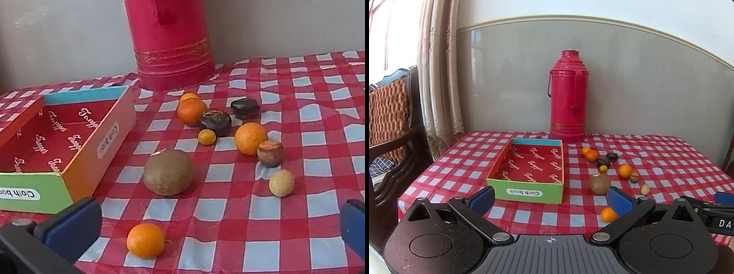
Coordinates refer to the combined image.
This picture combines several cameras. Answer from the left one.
Q: Across, is the brown round fruit at column 168, row 172 bigger than 10 centimetres? Return a boolean.
A: False
